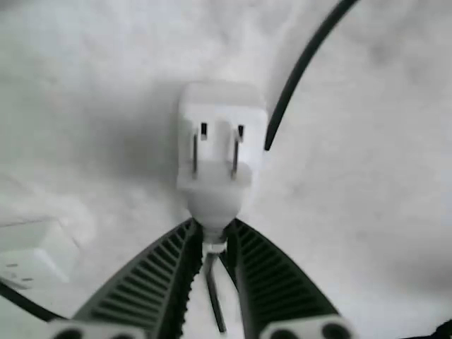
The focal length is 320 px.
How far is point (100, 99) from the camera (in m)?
0.133
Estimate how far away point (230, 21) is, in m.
0.117
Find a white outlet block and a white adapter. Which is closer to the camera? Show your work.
White outlet block: pixel (38, 253), depth: about 15.4 cm
White adapter: pixel (223, 116), depth: about 11.6 cm
Comparison: 11.6 < 15.4
Closer to the camera: white adapter
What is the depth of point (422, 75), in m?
0.129
